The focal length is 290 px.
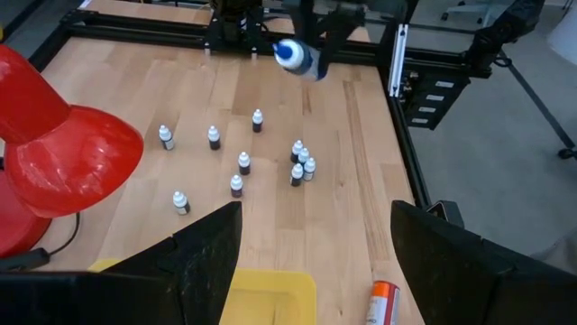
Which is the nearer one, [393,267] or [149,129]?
[393,267]

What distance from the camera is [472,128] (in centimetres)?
185.7

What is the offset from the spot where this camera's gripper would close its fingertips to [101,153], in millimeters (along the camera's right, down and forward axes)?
(-184, -31, 156)

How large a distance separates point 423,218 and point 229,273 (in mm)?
63

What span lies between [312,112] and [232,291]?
368mm

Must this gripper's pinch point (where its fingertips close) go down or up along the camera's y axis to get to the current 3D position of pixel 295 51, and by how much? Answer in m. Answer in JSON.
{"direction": "up", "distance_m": 0.146}

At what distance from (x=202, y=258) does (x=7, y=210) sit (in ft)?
1.54

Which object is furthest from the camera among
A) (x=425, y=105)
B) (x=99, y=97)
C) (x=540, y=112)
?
(x=540, y=112)

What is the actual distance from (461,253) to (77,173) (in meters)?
0.30

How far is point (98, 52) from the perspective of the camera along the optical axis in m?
0.63

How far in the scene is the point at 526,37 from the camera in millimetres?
2720

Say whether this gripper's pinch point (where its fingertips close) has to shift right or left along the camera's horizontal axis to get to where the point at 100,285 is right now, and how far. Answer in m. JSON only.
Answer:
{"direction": "left", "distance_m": 0.036}

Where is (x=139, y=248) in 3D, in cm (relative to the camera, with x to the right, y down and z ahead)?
(-20.9, 11.4, 39.8)

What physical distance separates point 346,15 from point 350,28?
0.062 feet

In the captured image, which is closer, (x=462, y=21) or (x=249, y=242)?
(x=249, y=242)

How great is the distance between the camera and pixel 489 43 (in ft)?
2.17

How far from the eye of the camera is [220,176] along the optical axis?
0.48 m

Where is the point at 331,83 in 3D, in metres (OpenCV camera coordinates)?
(0.091, -0.186, 0.660)

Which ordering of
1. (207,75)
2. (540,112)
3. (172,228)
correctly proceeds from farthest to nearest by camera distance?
(540,112)
(207,75)
(172,228)

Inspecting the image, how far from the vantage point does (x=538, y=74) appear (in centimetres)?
235.2

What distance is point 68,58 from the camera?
60.8 cm

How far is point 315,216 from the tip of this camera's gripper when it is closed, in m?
0.35

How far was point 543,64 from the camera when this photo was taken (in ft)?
8.05

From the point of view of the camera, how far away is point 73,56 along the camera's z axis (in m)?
0.61

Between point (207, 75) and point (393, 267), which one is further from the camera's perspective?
point (207, 75)

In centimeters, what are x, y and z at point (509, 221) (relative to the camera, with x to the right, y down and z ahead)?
(110.8, 28.3, 146.4)

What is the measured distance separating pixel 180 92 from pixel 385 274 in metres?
0.50
